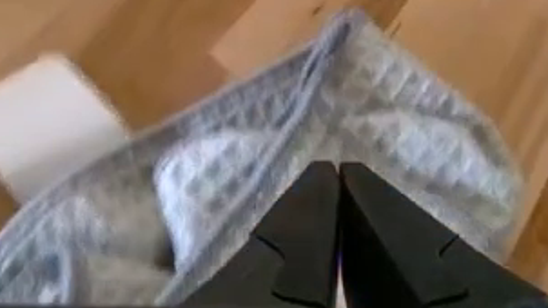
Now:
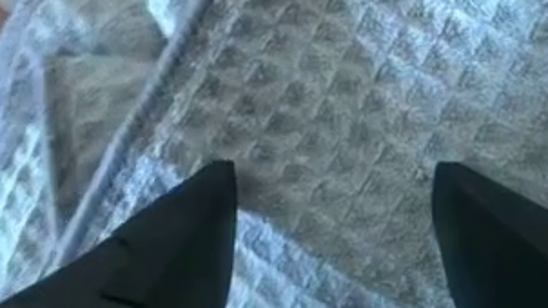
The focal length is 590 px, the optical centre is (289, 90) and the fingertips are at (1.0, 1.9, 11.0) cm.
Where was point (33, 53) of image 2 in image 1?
[49, 239]
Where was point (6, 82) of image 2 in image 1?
[5, 260]
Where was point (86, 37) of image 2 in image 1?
[99, 235]
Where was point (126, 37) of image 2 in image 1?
[134, 243]
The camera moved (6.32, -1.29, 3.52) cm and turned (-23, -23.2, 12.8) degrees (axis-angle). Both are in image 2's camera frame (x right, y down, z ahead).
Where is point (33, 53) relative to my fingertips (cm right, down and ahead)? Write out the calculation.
In image 1: (49, 239)
Lens distortion: small
Without the rotation = (49, 239) rotated by (23, 23.2, -12.8) degrees = (313, 14)
Parallax in x = 313 − 33 = 280 px
Pixels from centre = 313 − 289 = 24 px
Depth = (focal length × move right − pixels from centre × move ahead) ÷ parallax = (590 × 6.32 − 24 × 3.52) ÷ 280 = (3728.8 − 84.48) ÷ 280 = 3644.32 ÷ 280 = 13.0 cm
Right of the camera = (x − centre x) × depth ÷ focal length = (33 − 289) × 13.0 ÷ 590 = -5.6 cm
Down from the camera = (y − centre y) × depth ÷ focal length = (53 − 90) × 13.0 ÷ 590 = -0.8 cm
From the fingertips = (right, down, depth) − fingertips = (-5.6, -0.8, 13.0) − (1.0, 1.9, 11.0) = (-6.6, -2.7, 2.0) cm
Between the fingers? no
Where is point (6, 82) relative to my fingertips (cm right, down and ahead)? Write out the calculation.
In image 1: (5, 260)
Lens distortion: small
Without the rotation = (5, 260) rotated by (23, 23.2, -12.8) degrees = (283, 39)
Parallax in x = 283 − 6 = 277 px
Pixels from centre = 283 − 289 = -6 px
Depth = (focal length × move right − pixels from centre × move ahead) ÷ parallax = (590 × 6.32 − (-6) × 3.52) ÷ 277 = (3728.8 − (-21.12)) ÷ 277 = 3749.92 ÷ 277 = 13.5 cm
Right of the camera = (x − centre x) × depth ÷ focal length = (6 − 289) × 13.5 ÷ 590 = -6.5 cm
Down from the camera = (y − centre y) × depth ÷ focal length = (82 − 90) × 13.5 ÷ 590 = -0.2 cm
From the fingertips = (right, down, depth) − fingertips = (-6.5, -0.2, 13.5) − (1.0, 1.9, 11.0) = (-7.5, -2.1, 2.5) cm
Between the fingers? no
